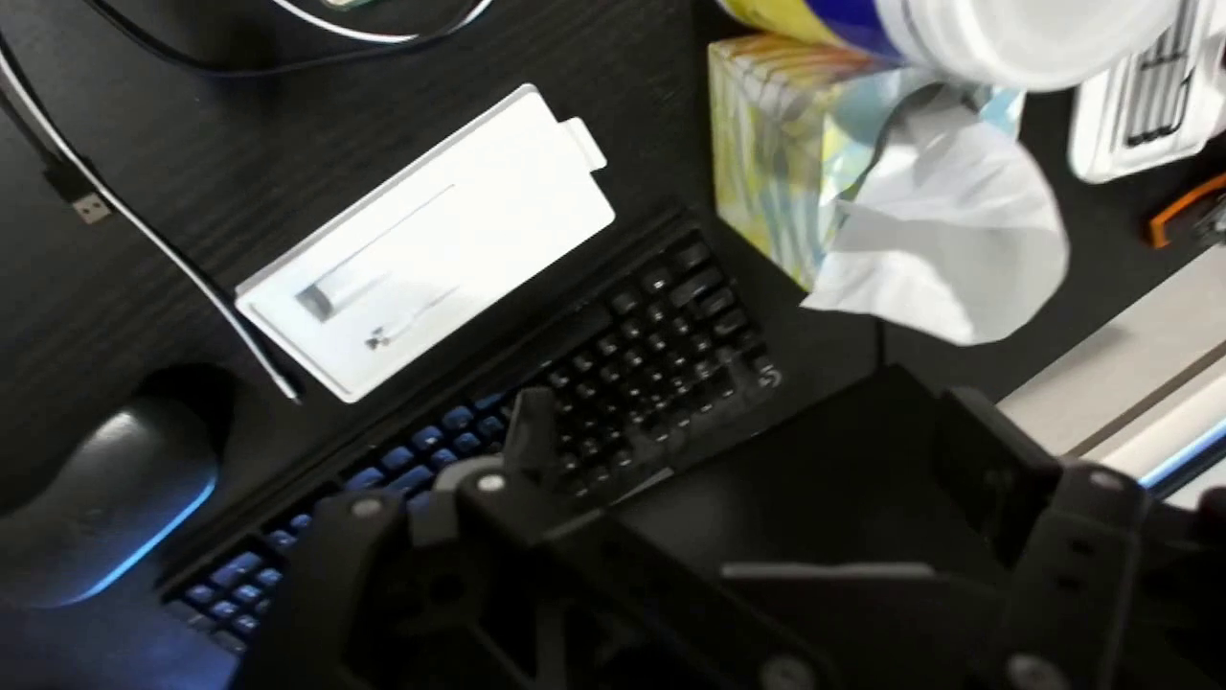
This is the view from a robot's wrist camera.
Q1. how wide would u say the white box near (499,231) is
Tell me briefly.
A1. For the white box near (499,231), the width is 3.9 in.

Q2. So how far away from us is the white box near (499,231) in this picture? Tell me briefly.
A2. The depth of the white box near (499,231) is 17.0 in.

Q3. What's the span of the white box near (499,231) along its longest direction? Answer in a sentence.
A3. The length of the white box near (499,231) is about 8.5 in.

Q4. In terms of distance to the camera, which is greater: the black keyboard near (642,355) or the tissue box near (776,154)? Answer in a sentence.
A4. When the black keyboard near (642,355) and the tissue box near (776,154) are compared by camera distance, the farther is the black keyboard.

